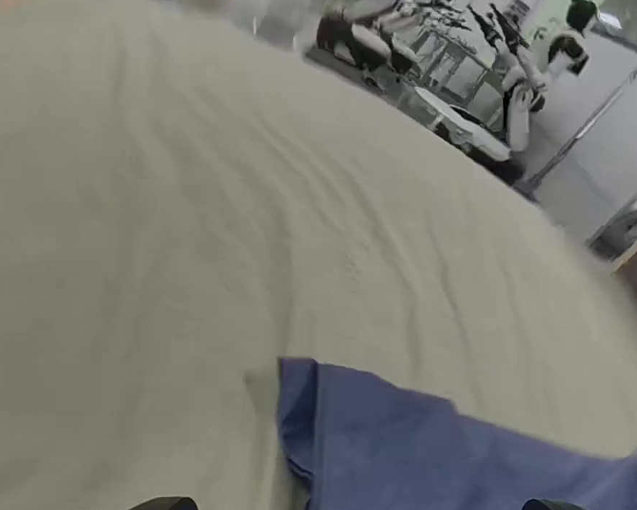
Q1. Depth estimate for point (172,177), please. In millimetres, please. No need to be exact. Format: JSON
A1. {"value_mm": 354}

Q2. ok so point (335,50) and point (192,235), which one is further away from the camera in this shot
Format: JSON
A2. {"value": "point (335,50)"}

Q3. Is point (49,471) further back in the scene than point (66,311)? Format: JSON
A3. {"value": false}

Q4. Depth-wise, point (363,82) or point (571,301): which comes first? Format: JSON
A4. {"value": "point (571,301)"}

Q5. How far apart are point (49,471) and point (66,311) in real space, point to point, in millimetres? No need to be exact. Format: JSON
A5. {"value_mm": 96}

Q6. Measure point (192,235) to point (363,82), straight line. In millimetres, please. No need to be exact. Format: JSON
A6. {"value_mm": 3486}

